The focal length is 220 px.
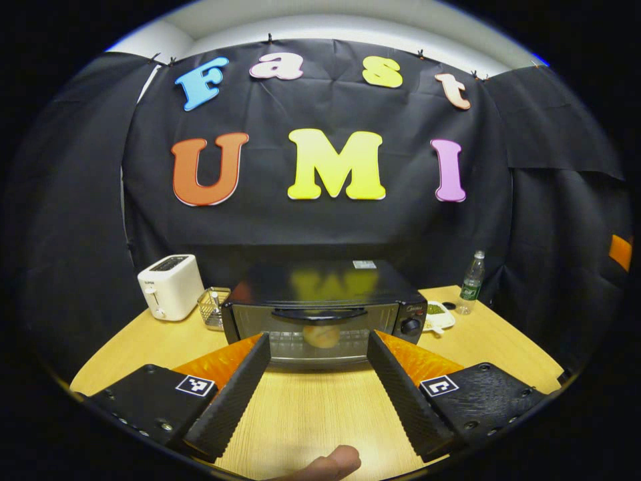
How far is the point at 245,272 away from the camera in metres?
0.681

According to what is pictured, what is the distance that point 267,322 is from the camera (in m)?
0.293

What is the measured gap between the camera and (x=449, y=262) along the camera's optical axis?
737mm

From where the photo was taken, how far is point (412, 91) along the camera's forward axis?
596 mm

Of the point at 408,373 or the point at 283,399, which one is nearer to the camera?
the point at 408,373

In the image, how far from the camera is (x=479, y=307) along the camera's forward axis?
0.499m

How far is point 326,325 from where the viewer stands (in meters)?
0.266

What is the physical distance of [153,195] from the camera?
602 mm

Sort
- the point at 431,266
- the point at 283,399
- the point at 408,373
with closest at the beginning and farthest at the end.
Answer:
the point at 408,373, the point at 283,399, the point at 431,266

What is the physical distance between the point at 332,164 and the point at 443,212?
0.448 metres

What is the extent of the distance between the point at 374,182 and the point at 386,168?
75 mm

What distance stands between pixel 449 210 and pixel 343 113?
0.567 meters

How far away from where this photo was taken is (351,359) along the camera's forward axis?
12.53 inches

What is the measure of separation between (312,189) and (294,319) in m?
0.505

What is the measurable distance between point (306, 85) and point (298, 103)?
0.359 feet

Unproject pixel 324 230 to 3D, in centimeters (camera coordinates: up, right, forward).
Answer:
(3.8, 1.4, 68.3)

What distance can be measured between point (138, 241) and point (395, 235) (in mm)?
988

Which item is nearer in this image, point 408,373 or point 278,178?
point 408,373

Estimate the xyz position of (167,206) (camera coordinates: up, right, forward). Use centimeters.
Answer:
(14.1, -55.4, 62.0)

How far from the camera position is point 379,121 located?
0.649 metres

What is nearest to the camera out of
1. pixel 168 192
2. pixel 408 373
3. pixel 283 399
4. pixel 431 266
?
pixel 408 373

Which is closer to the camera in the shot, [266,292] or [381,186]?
[266,292]

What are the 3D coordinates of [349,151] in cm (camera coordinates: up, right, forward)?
(34.1, 9.7, 65.8)
